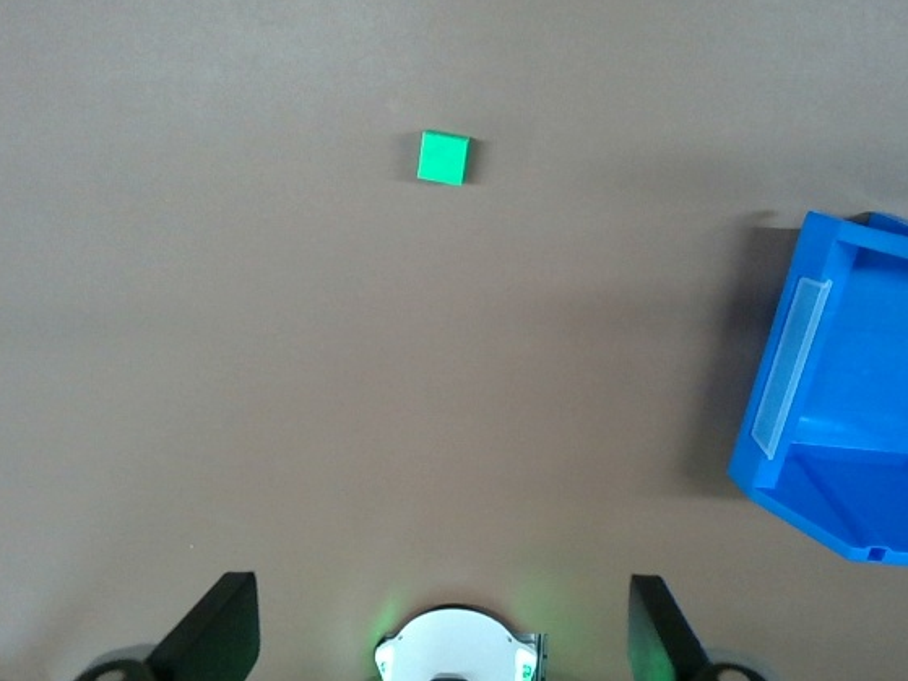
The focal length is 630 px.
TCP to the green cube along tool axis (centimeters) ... 33.0
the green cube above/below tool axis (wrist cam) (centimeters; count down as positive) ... -20.5
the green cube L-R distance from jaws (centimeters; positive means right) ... -2.0
